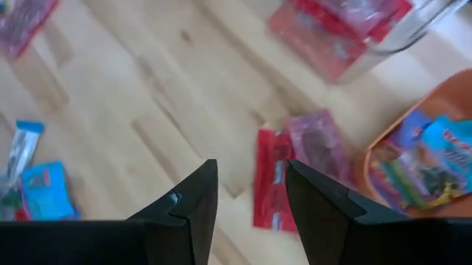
How much distance separates the camera from the pink wrapped sweet at (318,151)? In centimetres, please. Just the number.
Answer:
27.0
Along the gripper's forward direction, how far do the fingertips have left to the flat red wrapped sweet at (271,188)? In centimetres, please. Just the number.
Answer:
13.3
For alignment with the flat red wrapped sweet at (271,188), how should the TCP move sideways and vertically in the tool frame? In centimetres, please.
Answer:
right by 3.0 and down by 9.7
Looking at the image, does the pink wrapped sweet at (318,151) sit to the right of the end effector? Return a boolean.
Answer:
true
